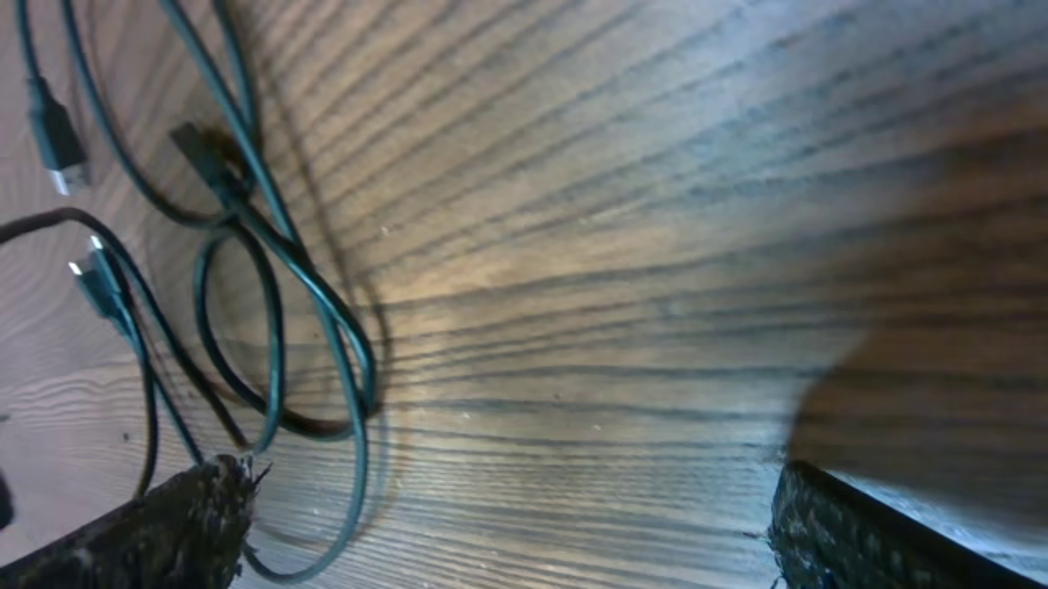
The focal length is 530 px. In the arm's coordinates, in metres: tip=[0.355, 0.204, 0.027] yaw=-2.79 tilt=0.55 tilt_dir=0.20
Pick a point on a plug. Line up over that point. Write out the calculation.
Plug: pixel (63, 157)
Where the gripper would land: (599, 396)
Error right in the image ≈ -0.252 m
Error up in the image ≈ 0.041 m
Image right, in the arm's axes = (cos(yaw), sin(yaw)) = (cos(-2.79), sin(-2.79)) = (-0.939, -0.344)
Image up, in the arm's axes = (-sin(yaw), cos(yaw)) = (0.344, -0.939)
Move = error right × image right + error up × image up = -0.252 × (-0.939, -0.344) + 0.041 × (0.344, -0.939) = (0.251, 0.048) m
New position = tip + move = (0.355, 0.204) + (0.251, 0.048) = (0.606, 0.252) m
Length of the move = √(0.251² + 0.048²) = 0.256 m
Lined up already (within 0.02 m)? 0.256 ≥ 0.02, so no
